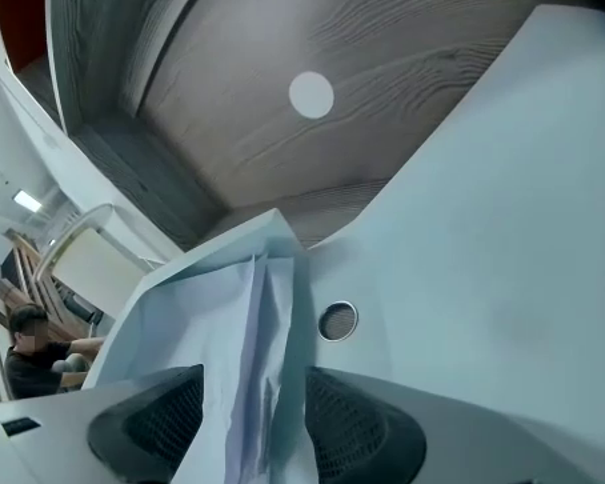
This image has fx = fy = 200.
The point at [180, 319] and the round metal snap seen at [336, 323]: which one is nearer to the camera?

The round metal snap seen at [336, 323]

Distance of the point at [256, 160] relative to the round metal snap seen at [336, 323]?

25.8 cm

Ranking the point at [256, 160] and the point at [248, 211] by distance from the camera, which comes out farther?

The point at [248, 211]

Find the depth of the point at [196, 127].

27.6 cm

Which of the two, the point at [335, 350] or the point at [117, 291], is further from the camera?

The point at [117, 291]

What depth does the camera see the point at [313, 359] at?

11.3 cm

